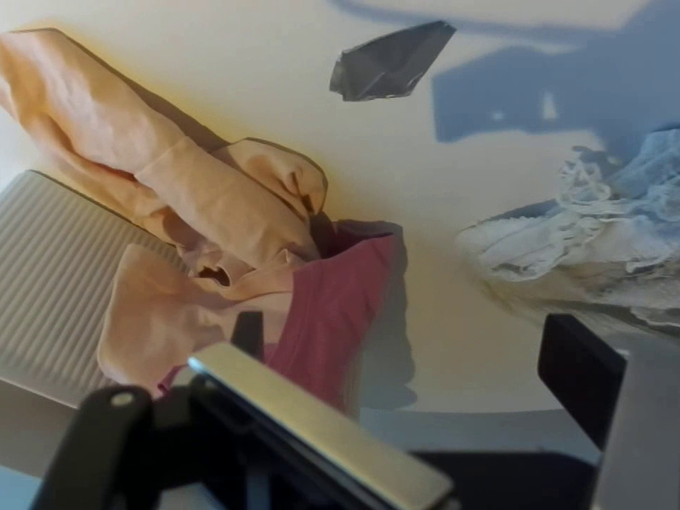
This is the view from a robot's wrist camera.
[request] If a hook dragged the white box near (13, 284) horizontally until it lined up with the picture's centre, would it move right or left?
[A] right
[B] left
[reply] A
[request] Of the right or left border of the picture, which does the white box near (13, 284) sit nearer to?
[A] left
[B] right
[reply] A
